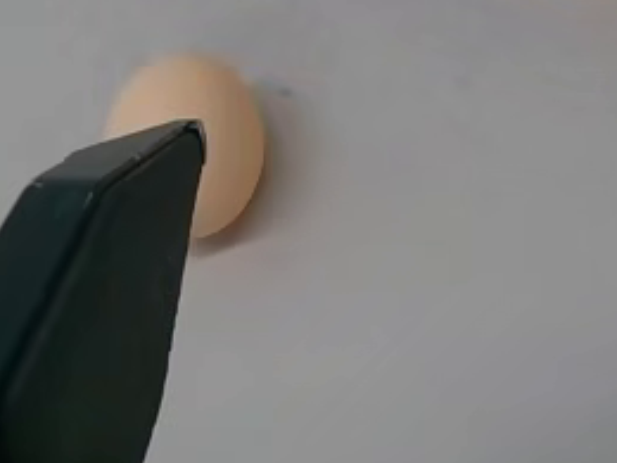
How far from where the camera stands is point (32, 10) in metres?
0.304

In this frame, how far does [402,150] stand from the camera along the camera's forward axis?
0.236m

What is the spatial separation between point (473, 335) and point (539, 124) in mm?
57

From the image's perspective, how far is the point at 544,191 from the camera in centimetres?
21.7

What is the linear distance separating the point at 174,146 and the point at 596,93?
0.515 ft

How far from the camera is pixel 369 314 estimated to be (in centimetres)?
21.8

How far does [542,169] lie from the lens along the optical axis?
0.220m

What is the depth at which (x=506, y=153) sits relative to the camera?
0.225m

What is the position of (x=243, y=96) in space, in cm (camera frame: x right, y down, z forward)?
(-1.6, -3.4, 23.4)

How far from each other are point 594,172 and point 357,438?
0.081m

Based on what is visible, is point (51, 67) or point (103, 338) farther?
point (51, 67)

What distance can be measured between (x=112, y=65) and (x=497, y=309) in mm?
141

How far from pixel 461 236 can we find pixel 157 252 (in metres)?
0.139

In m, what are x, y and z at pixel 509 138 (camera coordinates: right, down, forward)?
(0.050, -0.023, 0.227)

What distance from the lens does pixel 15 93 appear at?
0.289 meters

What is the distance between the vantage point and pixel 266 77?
26.1 cm

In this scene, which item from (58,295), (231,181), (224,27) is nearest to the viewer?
(58,295)

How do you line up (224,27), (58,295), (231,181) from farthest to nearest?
(224,27)
(231,181)
(58,295)

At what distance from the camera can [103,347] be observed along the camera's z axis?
0.076 m

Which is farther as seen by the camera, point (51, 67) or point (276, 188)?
point (51, 67)

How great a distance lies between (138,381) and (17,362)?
21mm

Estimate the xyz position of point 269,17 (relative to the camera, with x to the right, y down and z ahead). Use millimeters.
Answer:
(-11, -63, 272)

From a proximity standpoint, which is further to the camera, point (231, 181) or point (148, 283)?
point (231, 181)
